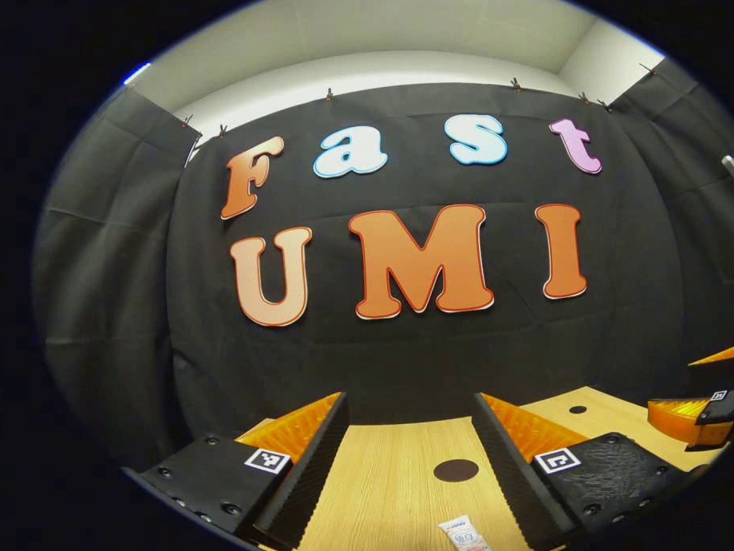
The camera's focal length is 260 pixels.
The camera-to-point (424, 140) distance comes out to 747 millimetres.
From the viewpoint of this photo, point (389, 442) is 559 millimetres away.
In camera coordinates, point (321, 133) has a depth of 839 millimetres.
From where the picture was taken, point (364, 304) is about 709 millimetres away.
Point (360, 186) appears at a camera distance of 767 millimetres.
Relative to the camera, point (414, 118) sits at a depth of 767 millimetres.
